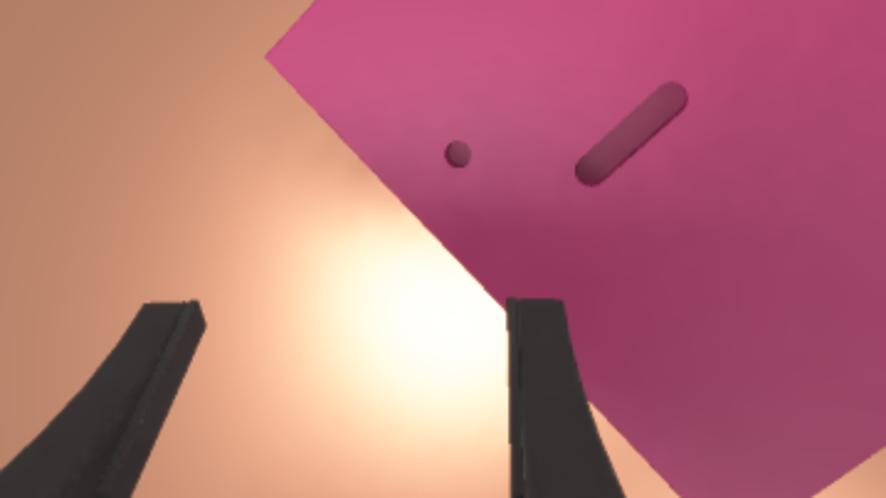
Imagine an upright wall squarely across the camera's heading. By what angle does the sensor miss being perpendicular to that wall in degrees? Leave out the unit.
18
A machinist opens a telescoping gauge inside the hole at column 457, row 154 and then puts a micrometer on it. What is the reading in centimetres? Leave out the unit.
0.4
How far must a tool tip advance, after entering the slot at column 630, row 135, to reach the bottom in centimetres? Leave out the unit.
0.6
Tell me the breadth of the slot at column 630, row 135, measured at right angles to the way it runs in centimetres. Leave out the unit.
0.5
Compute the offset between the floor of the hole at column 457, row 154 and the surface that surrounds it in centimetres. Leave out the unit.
0.4
